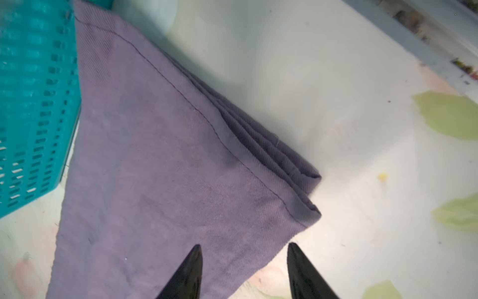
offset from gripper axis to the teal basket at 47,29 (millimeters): left: 142, then up: 108
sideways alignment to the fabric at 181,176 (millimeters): left: 54
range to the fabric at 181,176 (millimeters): 157
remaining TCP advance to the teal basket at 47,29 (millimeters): 90
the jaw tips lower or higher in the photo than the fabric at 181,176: lower
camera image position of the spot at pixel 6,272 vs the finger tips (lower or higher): lower
